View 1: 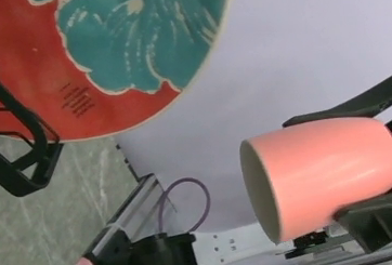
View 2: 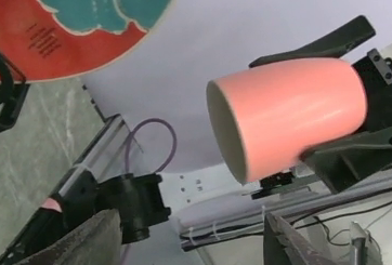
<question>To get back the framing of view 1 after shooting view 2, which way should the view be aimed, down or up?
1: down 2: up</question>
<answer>2</answer>
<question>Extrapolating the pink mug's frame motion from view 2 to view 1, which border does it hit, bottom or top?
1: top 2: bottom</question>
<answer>2</answer>
